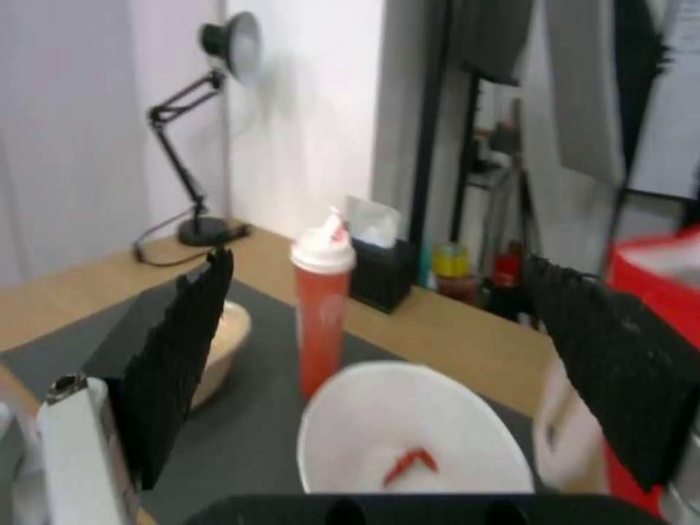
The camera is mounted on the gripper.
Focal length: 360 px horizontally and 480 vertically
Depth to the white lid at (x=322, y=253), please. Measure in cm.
47.8 cm
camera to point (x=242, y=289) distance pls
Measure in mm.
802 mm
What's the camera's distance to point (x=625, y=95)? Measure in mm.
1352 mm
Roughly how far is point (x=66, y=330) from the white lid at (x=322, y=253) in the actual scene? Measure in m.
0.510 m
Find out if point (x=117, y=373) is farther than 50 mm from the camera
Yes
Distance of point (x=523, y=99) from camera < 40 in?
No
